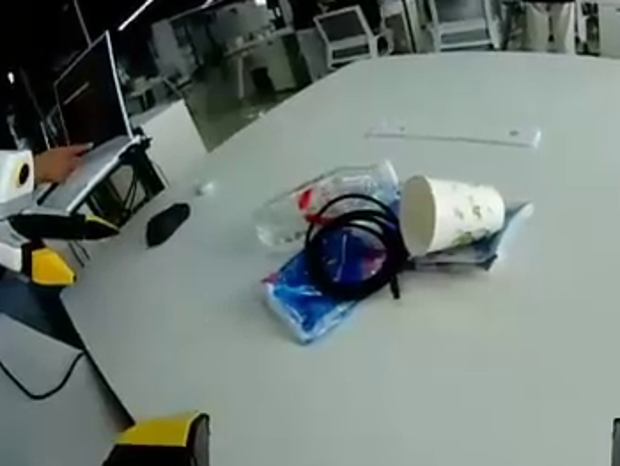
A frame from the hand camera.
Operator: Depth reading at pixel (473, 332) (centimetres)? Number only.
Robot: 27.5
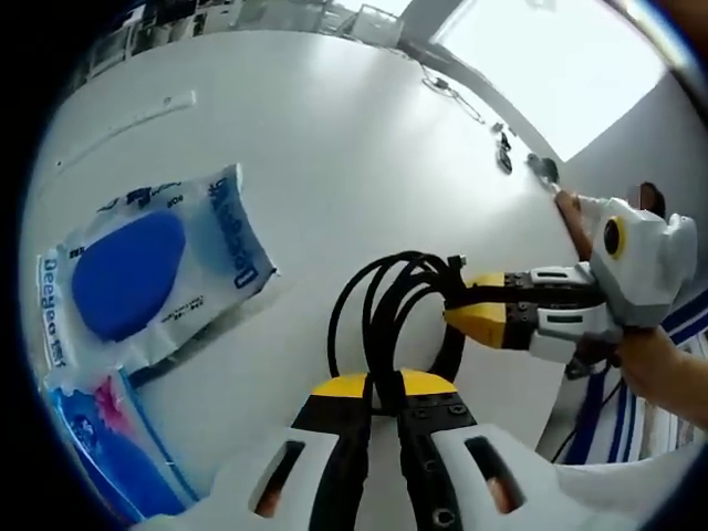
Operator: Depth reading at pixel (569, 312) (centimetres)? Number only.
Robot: 11.2
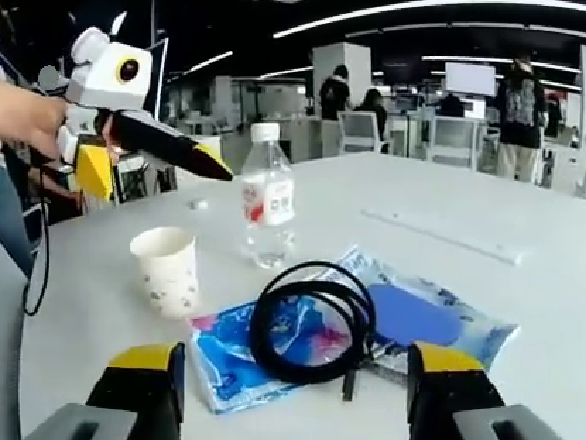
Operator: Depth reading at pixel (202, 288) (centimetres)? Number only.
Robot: 32.7
